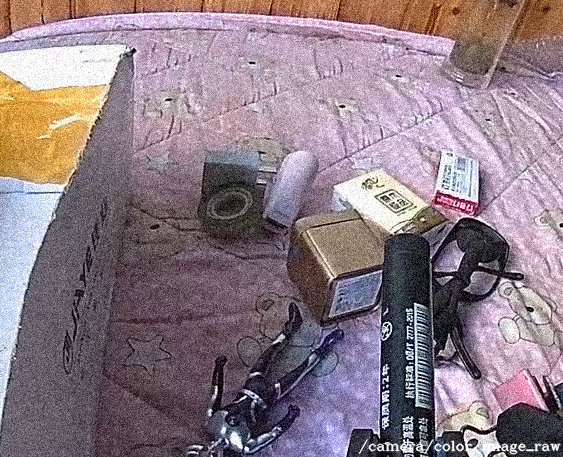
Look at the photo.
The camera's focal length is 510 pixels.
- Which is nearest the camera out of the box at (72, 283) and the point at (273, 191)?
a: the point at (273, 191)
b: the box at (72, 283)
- b
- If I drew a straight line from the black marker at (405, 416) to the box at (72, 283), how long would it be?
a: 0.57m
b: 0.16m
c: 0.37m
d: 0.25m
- b
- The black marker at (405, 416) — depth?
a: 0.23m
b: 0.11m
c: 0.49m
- b
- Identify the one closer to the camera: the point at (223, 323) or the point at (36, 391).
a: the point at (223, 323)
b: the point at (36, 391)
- b
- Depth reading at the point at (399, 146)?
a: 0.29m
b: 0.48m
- b
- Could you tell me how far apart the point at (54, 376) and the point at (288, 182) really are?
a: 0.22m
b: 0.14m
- a
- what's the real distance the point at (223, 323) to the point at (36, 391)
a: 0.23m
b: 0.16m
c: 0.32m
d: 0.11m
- b
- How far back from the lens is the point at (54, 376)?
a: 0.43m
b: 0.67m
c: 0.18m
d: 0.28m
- c
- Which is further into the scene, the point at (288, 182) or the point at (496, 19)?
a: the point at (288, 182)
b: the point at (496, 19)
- b
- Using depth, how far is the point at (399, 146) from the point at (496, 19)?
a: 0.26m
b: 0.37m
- a
